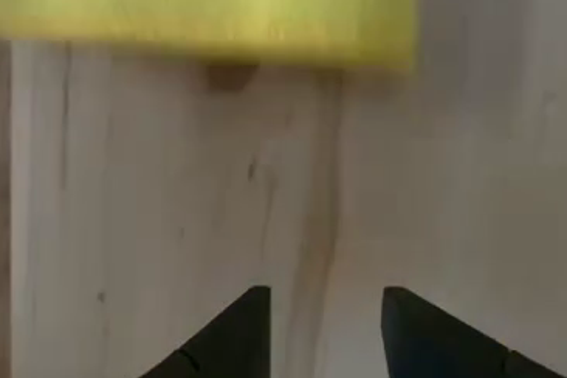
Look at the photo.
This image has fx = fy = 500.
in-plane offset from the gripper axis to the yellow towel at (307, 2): 5 millimetres left, then 65 millimetres up.
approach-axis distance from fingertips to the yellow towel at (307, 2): 49 millimetres.
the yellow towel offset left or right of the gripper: 5 millimetres left.
